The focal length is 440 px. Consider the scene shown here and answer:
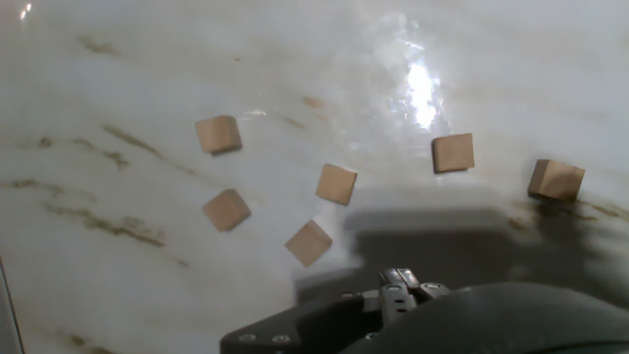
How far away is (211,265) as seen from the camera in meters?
0.295

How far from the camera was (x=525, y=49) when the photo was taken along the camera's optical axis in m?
0.260

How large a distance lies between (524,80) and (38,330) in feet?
1.195

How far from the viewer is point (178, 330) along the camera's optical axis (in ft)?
0.987

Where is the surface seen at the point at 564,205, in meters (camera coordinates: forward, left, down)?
(0.262, -0.143, 0.015)

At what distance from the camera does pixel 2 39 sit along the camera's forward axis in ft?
1.012

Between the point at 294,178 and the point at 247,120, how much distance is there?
48 mm

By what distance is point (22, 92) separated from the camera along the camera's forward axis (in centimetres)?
30.8

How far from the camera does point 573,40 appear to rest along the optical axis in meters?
0.256

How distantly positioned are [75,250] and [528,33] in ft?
1.061

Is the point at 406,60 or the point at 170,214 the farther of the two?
the point at 170,214

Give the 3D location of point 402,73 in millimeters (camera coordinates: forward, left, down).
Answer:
(271, -50, -64)

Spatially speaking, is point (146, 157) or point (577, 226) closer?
point (577, 226)

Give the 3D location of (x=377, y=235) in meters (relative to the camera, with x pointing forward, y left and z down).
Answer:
(0.278, -0.036, 0.036)

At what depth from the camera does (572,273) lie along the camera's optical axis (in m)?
0.263

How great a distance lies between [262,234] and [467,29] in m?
0.178

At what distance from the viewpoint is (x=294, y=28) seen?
27.9 centimetres

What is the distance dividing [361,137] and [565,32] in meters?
0.131

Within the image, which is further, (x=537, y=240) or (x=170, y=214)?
(x=170, y=214)

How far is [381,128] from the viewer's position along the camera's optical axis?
0.274 meters

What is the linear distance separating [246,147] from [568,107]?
7.68 inches
